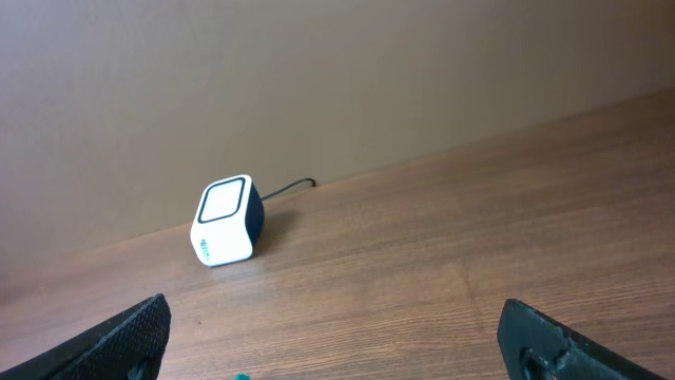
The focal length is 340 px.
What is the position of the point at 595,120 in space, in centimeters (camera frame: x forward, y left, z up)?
(53.4, -41.1, 10.7)

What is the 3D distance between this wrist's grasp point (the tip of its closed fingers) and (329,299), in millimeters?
289

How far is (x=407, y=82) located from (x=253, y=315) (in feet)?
1.375

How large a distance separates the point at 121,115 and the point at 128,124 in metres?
0.017

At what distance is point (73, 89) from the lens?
587mm

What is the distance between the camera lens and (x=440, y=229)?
0.417 metres

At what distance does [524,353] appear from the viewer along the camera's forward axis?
0.082 m

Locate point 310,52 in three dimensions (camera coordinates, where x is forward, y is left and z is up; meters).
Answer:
(0.545, 0.038, 0.218)

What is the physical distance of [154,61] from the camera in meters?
0.561

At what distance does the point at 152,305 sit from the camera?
3.41 inches

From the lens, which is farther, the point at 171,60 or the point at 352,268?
the point at 171,60

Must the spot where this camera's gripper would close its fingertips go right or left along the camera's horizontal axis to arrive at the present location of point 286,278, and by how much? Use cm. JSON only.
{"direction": "left", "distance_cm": 6.0}

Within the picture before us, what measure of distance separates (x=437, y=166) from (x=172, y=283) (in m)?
0.456

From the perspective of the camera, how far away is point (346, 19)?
521mm

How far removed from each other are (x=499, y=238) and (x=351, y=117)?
32.0cm

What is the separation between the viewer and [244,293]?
1.404ft

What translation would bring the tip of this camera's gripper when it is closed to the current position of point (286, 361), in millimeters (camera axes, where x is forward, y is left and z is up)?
(221, 44, -125)

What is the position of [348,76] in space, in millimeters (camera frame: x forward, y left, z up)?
(560, -23, 184)

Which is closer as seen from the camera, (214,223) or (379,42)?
(214,223)

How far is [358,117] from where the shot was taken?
592 millimetres

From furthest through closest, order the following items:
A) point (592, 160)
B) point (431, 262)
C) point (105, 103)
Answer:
point (105, 103) → point (592, 160) → point (431, 262)

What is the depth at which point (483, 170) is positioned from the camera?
20.02 inches

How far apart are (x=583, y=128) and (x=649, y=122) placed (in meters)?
0.075

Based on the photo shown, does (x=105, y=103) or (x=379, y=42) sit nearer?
(x=379, y=42)

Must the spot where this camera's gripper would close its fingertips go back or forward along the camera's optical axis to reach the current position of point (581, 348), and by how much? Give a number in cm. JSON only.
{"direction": "back", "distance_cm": 2.9}

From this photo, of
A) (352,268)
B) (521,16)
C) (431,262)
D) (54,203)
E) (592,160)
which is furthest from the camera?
(54,203)

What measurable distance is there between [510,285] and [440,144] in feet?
1.123
